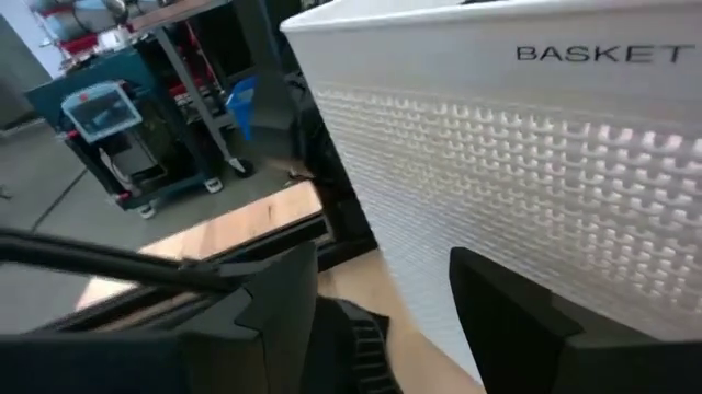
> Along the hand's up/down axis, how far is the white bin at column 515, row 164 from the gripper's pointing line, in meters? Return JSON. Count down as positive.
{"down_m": -0.030}
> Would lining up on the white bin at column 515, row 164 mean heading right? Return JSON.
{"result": true}
